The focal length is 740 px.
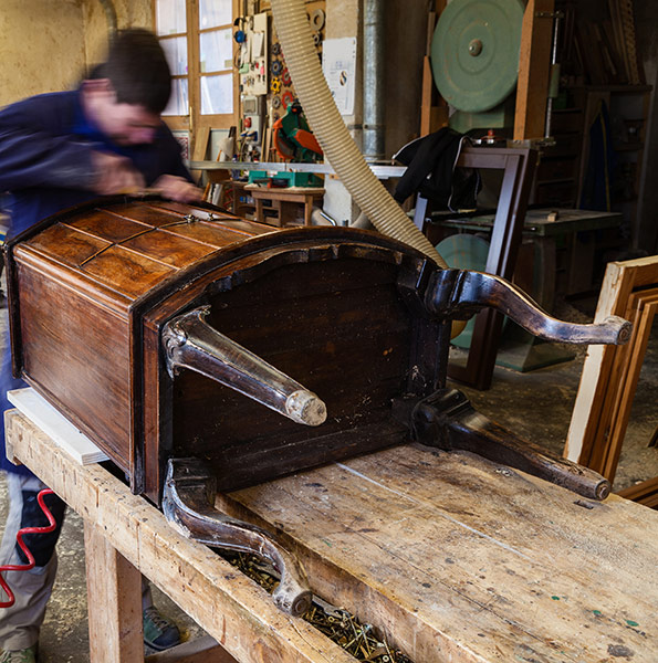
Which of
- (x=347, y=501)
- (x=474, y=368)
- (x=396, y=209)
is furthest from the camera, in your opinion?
(x=474, y=368)

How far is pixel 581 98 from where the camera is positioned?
6.27 m

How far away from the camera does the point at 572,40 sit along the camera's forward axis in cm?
643

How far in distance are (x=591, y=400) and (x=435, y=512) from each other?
3.33 ft

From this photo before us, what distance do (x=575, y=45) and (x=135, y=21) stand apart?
5586 millimetres

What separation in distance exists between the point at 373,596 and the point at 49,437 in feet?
2.63

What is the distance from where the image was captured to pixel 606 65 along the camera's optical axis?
6746 mm

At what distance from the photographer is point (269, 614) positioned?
3.07 feet

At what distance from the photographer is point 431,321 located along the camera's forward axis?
1413 mm

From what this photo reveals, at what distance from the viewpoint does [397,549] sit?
106 centimetres

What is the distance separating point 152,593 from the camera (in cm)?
229

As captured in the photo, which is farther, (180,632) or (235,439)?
(180,632)

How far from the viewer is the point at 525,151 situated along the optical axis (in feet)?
12.0

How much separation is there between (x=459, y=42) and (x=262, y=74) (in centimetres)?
304

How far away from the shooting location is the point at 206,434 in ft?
3.94

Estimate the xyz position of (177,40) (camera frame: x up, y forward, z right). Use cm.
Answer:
(343, 868, -178)

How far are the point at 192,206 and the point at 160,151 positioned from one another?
1.06 feet

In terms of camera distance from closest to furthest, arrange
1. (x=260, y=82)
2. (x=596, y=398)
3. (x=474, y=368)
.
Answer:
(x=596, y=398)
(x=474, y=368)
(x=260, y=82)

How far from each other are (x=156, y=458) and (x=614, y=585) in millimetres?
683

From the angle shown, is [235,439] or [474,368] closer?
[235,439]

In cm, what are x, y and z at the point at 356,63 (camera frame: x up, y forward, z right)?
(185, 508, 19)

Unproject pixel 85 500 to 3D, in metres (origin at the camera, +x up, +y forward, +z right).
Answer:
(-0.30, 1.31, -0.43)

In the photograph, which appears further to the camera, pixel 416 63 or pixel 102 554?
pixel 416 63
